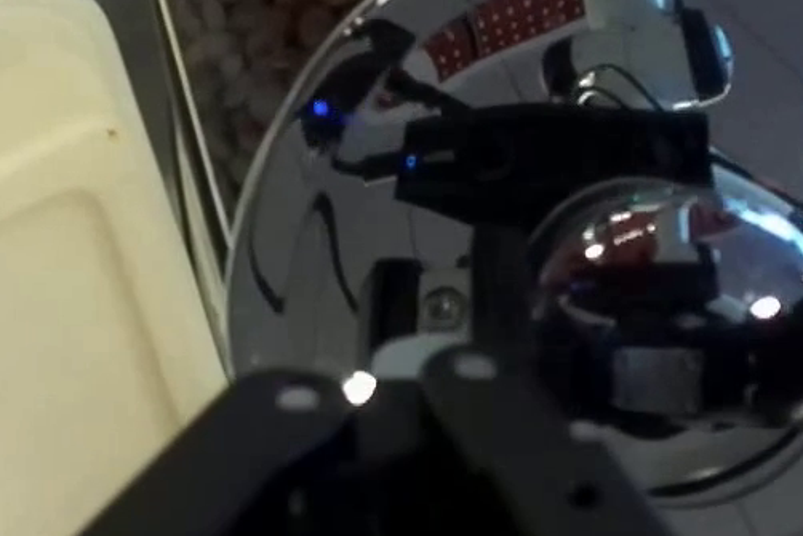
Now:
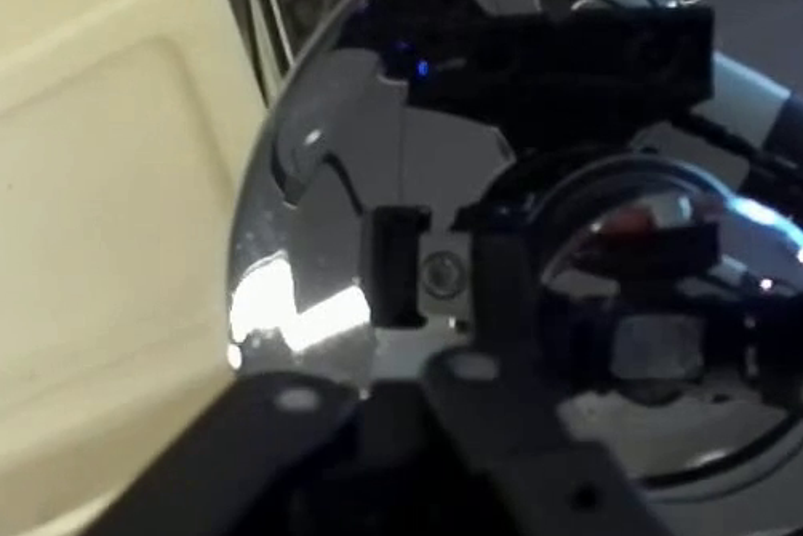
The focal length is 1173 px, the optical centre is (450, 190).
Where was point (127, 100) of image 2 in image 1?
[37, 262]
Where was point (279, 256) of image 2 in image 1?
hidden
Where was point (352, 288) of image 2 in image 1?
out of view
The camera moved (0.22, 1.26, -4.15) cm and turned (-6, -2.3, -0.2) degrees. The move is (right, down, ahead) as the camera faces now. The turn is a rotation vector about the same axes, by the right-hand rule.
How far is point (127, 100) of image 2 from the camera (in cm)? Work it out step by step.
In image 1: (37, 262)
Lens distortion: small
With the camera's turn undone = (37, 262) rotated by (6, 2.3, 0.2) degrees = (90, 138)
Shift in y = 138 - 100 = 38 px
Pixels from centre = 138 - 190 = -52 px
Depth = (focal length * move down - pixels from centre * move ahead) / shift = (1173 * 1.26 - (-52) * (-4.15)) / 38 = (1477.98 - 215.8) / 38 = 1262.18 / 38 = 33.2 cm
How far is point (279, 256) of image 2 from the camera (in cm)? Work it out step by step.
In image 1: hidden, so can't triangulate
Depth by eye ≈ 18.4 cm
